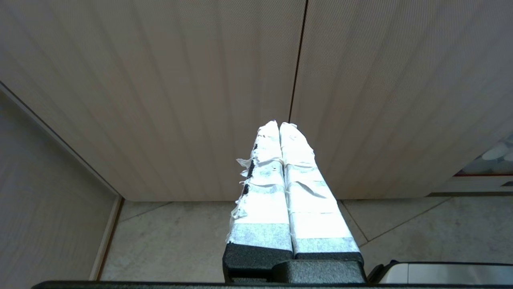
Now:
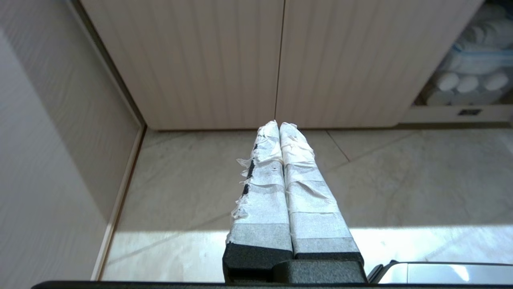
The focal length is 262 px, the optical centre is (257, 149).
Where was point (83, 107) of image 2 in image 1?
[27, 213]
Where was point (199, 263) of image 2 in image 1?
out of view
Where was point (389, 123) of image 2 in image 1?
[417, 194]
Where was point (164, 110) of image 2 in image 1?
[142, 186]
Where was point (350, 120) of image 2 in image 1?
[371, 193]
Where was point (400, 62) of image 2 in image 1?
[444, 145]
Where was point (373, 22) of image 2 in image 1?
[416, 109]
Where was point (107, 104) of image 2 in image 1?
[67, 191]
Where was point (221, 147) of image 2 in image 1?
[214, 220]
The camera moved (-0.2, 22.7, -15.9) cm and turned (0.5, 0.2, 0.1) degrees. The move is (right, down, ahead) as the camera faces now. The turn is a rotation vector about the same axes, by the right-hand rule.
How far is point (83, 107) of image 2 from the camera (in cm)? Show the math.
Match in image 1: (27, 213)
Lens distortion: small
With the camera's turn undone = (27, 213) rotated by (-0.5, -0.2, -0.1) degrees = (25, 216)
Parallax in y = 216 - 107 = 109 px
Pixels from centre = 216 - 149 = 67 px
Depth = (focal length · move down - pixels from centre · move ahead) / parallax = (262 · 22.7 - 67 · (-15.9)) / 109 = (5947.4 - (-1065.3)) / 109 = 7012.7 / 109 = 64.3 cm
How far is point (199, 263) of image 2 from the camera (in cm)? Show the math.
Match in image 1: out of view, so can't triangulate
Depth by eye ≈ 70.3 cm
